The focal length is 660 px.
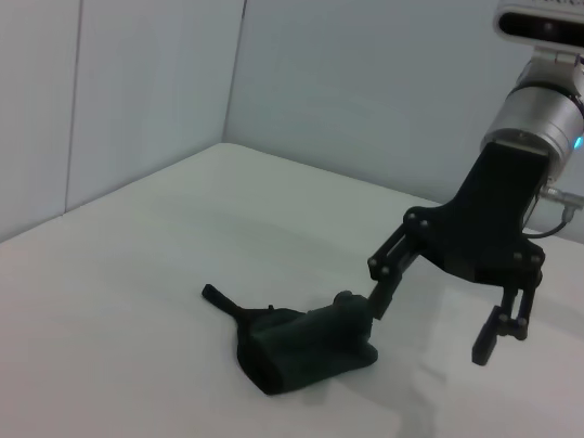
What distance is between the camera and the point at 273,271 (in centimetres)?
62.7

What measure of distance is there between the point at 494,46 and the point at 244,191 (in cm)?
36.5

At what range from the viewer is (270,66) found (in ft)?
3.075

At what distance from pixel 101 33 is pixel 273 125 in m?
0.383

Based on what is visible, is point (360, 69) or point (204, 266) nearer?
point (204, 266)

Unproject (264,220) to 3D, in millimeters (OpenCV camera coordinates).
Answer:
(-30, 2, 736)

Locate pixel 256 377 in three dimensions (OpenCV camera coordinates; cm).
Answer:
(-2.5, 11.2, 46.7)

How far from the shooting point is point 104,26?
61.5 centimetres

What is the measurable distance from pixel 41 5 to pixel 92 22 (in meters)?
0.072

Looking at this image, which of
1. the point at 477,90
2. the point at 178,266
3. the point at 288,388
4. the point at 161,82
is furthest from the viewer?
the point at 477,90

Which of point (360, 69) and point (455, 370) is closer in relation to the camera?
point (455, 370)

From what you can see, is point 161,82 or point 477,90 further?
point 477,90

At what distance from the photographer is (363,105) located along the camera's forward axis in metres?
0.916

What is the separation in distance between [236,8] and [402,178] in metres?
0.328

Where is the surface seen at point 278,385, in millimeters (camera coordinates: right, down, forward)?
(-9, 116, 462)

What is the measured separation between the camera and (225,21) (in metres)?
0.872

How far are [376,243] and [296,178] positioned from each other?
0.192m

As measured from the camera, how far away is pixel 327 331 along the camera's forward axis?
0.510 metres

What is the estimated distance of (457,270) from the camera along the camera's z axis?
0.440 metres

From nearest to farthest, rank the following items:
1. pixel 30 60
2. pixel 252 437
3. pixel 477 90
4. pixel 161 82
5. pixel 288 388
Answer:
1. pixel 252 437
2. pixel 288 388
3. pixel 30 60
4. pixel 161 82
5. pixel 477 90

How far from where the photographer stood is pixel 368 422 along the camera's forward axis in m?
0.455

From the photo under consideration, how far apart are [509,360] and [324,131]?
46.6 centimetres

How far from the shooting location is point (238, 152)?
3.105 ft
